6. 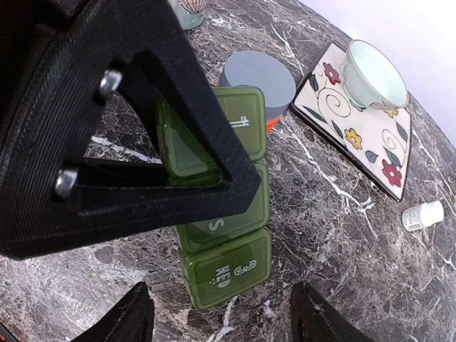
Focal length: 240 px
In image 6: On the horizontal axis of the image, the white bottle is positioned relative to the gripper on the right.
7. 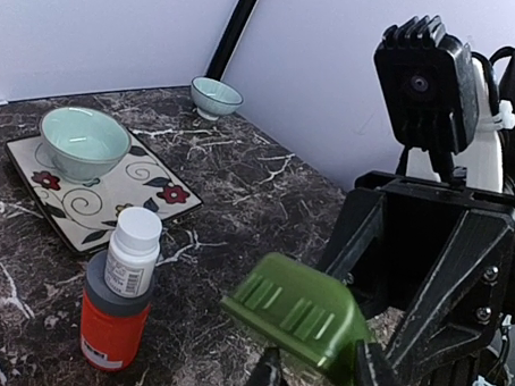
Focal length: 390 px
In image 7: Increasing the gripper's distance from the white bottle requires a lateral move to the right.
